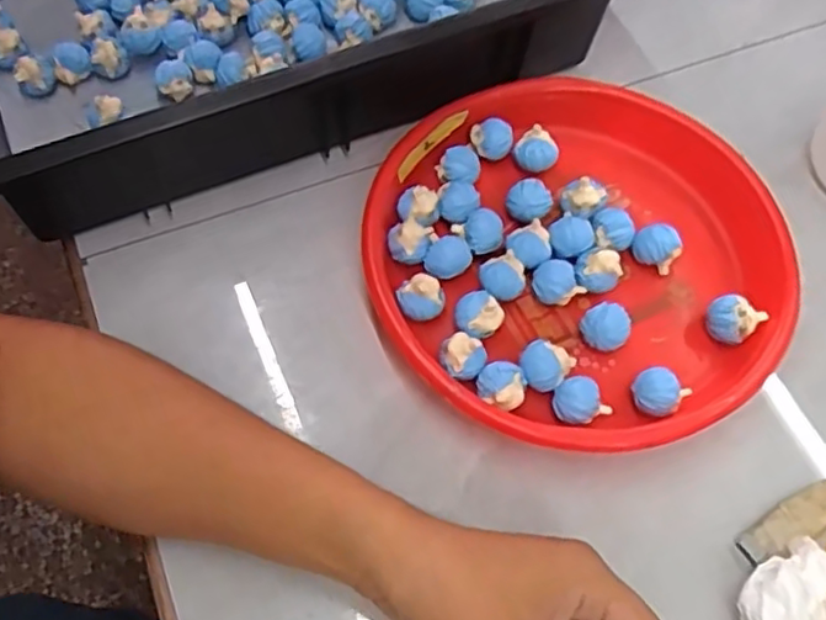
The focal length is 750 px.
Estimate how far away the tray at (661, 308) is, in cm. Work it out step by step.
Edge pixels: (361, 264), (798, 264)
Actual size: about 27.2 cm
Size in pixels = 798 - 361 = 437 px
Distance = focal length * actual size / size in pixels = 750 * 27.2 / 437 = 46.7 cm
